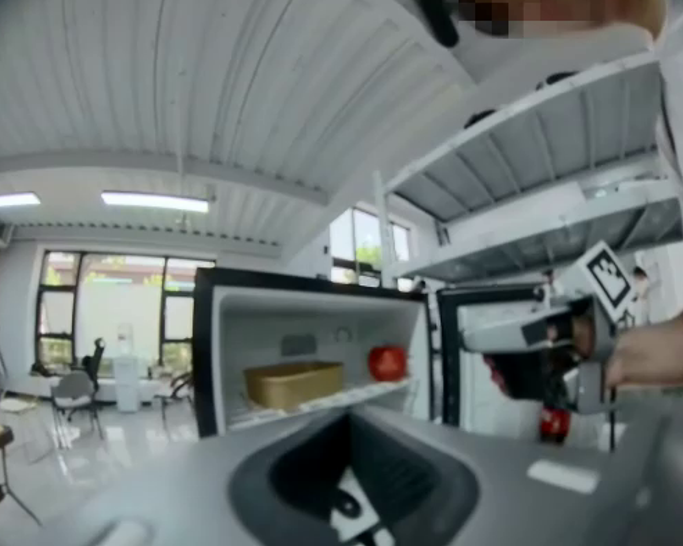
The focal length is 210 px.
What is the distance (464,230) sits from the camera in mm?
1201

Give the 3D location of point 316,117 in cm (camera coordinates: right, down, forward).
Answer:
(-21.1, -133.9, 161.0)

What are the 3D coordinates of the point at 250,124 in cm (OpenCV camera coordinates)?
(-78.3, -131.9, 158.7)

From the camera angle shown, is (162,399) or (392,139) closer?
(392,139)

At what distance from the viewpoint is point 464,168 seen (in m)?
0.82

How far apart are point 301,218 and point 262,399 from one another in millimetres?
3200

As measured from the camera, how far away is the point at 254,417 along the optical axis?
8.51 inches

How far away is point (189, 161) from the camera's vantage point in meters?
1.77

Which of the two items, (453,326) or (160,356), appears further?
(160,356)

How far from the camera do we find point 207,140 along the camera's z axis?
5.397 feet

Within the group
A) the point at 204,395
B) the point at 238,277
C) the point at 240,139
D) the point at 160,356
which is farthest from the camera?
the point at 160,356

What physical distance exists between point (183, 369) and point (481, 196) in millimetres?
4338

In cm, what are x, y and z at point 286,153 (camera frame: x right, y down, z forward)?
(-55.4, -122.5, 198.5)

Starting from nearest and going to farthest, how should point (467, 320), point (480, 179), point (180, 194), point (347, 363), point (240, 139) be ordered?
point (467, 320) < point (347, 363) < point (480, 179) < point (240, 139) < point (180, 194)

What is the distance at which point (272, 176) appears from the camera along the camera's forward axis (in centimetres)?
227.1

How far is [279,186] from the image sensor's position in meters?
2.30

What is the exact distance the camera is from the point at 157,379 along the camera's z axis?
2.27 m

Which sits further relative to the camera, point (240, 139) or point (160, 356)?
point (160, 356)

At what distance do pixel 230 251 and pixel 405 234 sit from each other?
159.08 inches

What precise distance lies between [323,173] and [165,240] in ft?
9.33

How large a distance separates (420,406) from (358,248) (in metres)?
4.54

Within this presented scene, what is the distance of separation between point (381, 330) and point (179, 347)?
12.527 ft

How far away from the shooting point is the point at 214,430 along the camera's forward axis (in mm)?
164
